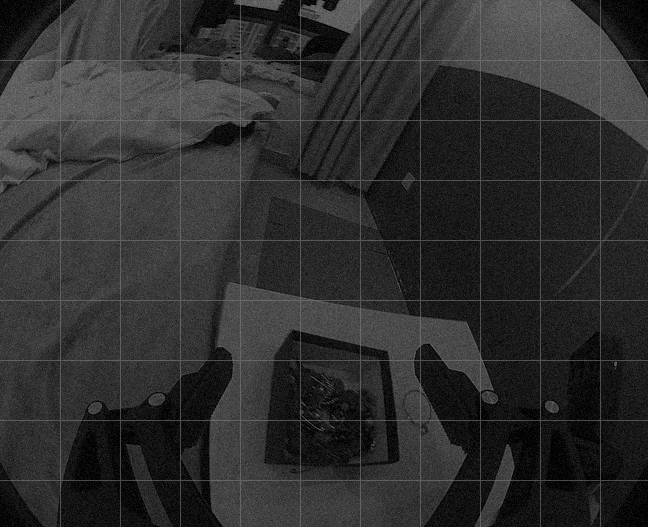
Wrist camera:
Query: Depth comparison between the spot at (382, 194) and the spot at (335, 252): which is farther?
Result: the spot at (382, 194)
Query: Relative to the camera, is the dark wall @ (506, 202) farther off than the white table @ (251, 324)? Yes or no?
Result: yes
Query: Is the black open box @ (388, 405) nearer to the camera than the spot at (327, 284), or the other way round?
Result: the black open box @ (388, 405)
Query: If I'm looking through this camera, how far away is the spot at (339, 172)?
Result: about 163.0 cm
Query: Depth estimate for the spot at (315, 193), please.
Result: about 154.0 cm
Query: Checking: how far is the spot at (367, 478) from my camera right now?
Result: about 19.2 cm
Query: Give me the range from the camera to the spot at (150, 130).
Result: about 37.2 cm
